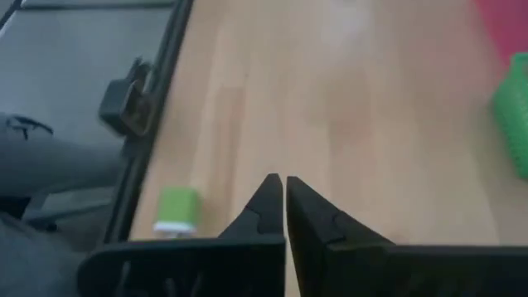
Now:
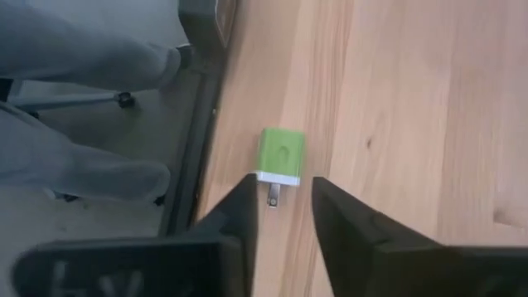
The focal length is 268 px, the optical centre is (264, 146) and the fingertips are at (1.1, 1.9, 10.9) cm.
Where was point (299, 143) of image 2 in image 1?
[191, 197]
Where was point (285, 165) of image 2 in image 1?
[179, 214]
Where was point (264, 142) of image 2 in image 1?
[164, 199]
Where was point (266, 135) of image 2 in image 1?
[166, 194]
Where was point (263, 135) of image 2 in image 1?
[164, 194]
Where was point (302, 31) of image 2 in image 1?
[208, 116]
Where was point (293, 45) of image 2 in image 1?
[200, 127]
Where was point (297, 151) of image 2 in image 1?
[189, 202]
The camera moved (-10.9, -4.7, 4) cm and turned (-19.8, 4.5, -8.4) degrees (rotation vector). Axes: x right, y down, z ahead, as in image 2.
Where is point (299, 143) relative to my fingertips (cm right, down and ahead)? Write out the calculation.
Same point in image 1: (191, 197)
Lens distortion: small
Corrected for the turn = (191, 197) rotated by (19.8, -4.5, 8.4) degrees = (168, 91)
Shift in x = 168 - 299 = -131 px
Pixels from centre = 168 - 264 = -96 px
Depth = (focal length × move right - pixels from centre × move ahead) / shift = (268 × (-10.9) - (-96) × 4) / (-131) = (-2921.2 - (-384)) / (-131) = -2537.2 / (-131) = 19.4 cm
Right of the camera = (x - centre x) × depth / focal length = (299 - 264) × 19.4 / 268 = 2.5 cm
Down from the camera = (y - centre y) × depth / focal length = (143 - 146) × 19.4 / 268 = -0.2 cm
From the fingertips = (right, down, depth) - fingertips = (2.5, -0.2, 19.4) - (1.1, 1.9, 10.9) = (1.4, -2.1, 8.5) cm
Would closing now pinch that exact spot? no
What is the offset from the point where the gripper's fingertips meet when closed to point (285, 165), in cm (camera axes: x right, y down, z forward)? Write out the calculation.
Same point in image 1: (179, 214)
Lens distortion: small
Corrected for the turn = (179, 214) rotated by (19.8, -4.5, 8.4) degrees = (155, 106)
Shift in x = 155 - 285 = -130 px
Pixels from centre = 155 - 264 = -109 px
Depth = (focal length × move right - pixels from centre × move ahead) / shift = (268 × (-10.9) - (-109) × 4) / (-130) = (-2921.2 - (-436)) / (-130) = -2485.2 / (-130) = 19.1 cm
Right of the camera = (x - centre x) × depth / focal length = (285 - 264) × 19.1 / 268 = 1.5 cm
Down from the camera = (y - centre y) × depth / focal length = (165 - 146) × 19.1 / 268 = 1.4 cm
From the fingertips = (right, down, depth) - fingertips = (1.5, 1.4, 19.1) - (1.1, 1.9, 10.9) = (0.4, -0.5, 8.2) cm
Would closing now pinch that exact spot? no
